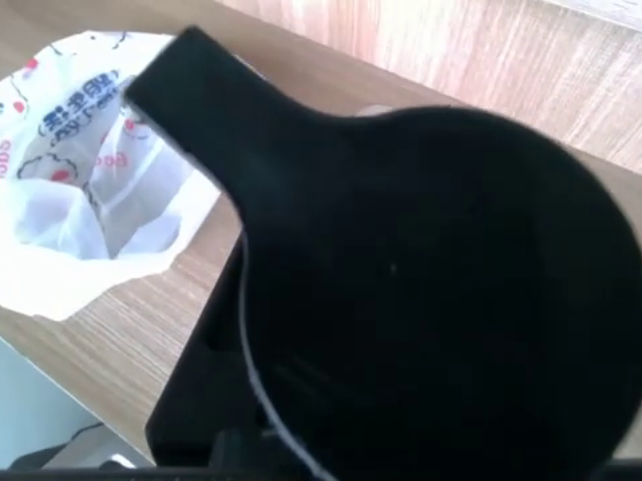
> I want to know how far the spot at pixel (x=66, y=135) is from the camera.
approximately 48.6cm
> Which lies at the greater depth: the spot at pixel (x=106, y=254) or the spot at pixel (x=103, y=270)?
the spot at pixel (x=106, y=254)
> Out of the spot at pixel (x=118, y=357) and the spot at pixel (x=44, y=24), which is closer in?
the spot at pixel (x=118, y=357)
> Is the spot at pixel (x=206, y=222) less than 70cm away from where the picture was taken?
yes
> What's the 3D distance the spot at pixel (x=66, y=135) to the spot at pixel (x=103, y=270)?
approximately 22.7cm
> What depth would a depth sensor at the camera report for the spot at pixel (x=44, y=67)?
approximately 45.3cm
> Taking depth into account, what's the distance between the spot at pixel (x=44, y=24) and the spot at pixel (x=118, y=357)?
approximately 49.0cm
